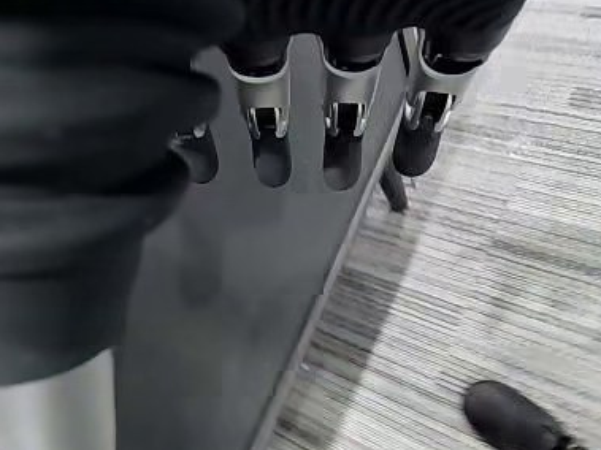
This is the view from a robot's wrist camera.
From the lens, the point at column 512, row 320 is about 62.2cm away.
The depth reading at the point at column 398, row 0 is 8.8cm.
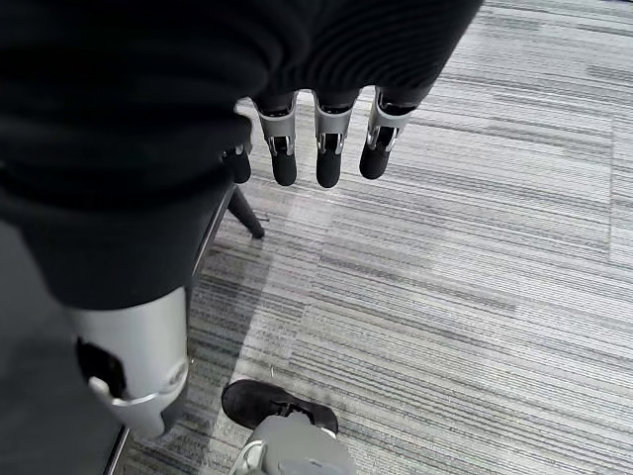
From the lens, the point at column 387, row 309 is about 55.7cm away.
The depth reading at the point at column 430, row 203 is 60.5cm.
